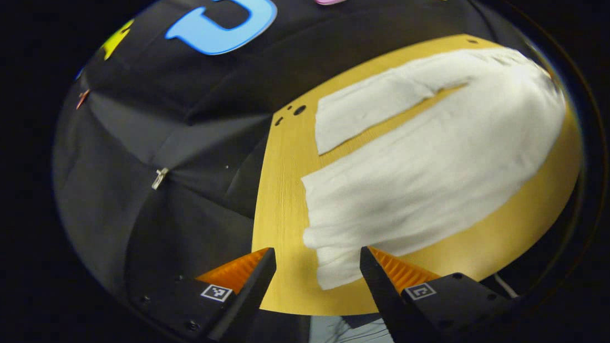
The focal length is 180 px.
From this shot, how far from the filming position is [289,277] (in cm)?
24.7

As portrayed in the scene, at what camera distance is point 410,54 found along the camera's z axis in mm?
395

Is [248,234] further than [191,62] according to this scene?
Yes

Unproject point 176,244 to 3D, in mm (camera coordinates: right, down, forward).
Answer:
(-466, 291, 462)

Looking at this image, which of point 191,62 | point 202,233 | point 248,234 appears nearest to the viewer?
point 191,62

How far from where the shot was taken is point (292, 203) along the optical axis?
0.347 meters

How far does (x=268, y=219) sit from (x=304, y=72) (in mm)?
528

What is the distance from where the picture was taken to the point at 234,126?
2.068 feet

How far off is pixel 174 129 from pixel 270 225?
550 millimetres

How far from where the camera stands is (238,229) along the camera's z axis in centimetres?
64.6

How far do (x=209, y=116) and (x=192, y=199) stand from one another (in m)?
0.353

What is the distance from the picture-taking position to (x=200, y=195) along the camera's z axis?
584mm

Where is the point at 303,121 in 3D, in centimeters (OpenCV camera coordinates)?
(-0.7, -16.8, 50.1)

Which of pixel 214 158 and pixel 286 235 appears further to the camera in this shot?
pixel 214 158

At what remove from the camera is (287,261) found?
270 mm

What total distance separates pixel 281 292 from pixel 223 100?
655mm

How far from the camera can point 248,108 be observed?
2.002ft
